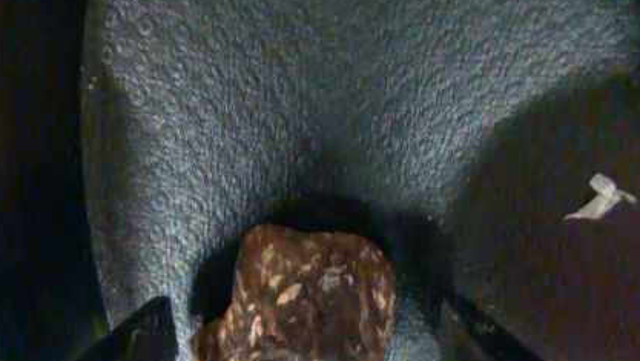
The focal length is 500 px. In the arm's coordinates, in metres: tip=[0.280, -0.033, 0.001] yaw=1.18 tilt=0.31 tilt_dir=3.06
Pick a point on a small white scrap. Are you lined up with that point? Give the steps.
Small white scrap: at (611, 195)
Going straight down, the gripper lands at: (305, 321)
Offset right in the picture ≈ 0.057 m
Offset up in the picture ≈ 0.025 m
Picture right, in the arm's axes = (cos(yaw), sin(yaw)) = (cos(1.18), sin(1.18)) = (0.381, 0.925)
Picture up, in the arm's axes = (-sin(yaw), cos(yaw)) = (-0.925, 0.381)
Move = offset right × picture right + offset up × picture up = 0.057 × (0.381, 0.925) + 0.025 × (-0.925, 0.381) = (-0.001, 0.062) m
Goal = tip + move = (0.280, -0.033) + (-0.001, 0.062) = (0.279, 0.029) m
Distance to move = √((-0.001)² + 0.062²) = 0.062 m
Lined up (within 0.02 m)? 0.062 ≥ 0.02, so no
